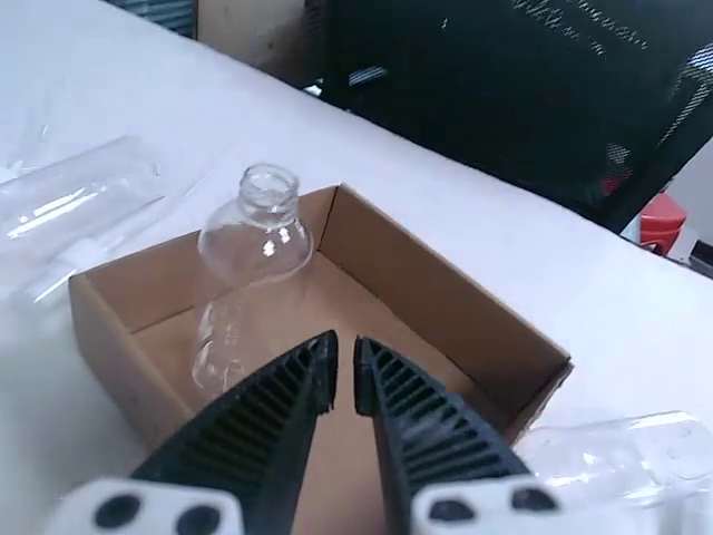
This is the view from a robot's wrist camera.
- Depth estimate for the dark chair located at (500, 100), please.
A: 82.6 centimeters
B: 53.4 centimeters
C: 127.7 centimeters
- B
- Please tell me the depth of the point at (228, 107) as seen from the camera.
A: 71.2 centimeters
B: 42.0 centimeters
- B
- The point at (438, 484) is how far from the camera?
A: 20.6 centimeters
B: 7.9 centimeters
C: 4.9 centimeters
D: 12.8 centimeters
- B
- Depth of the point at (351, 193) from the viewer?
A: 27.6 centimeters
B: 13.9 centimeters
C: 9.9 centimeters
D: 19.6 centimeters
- A
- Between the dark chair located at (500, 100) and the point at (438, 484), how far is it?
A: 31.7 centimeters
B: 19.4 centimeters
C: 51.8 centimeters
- C
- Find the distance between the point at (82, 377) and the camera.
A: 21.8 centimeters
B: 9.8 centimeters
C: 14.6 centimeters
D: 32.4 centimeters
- A
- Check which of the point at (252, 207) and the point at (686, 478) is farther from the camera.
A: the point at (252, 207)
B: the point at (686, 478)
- B
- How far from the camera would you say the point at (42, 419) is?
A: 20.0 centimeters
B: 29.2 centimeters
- A
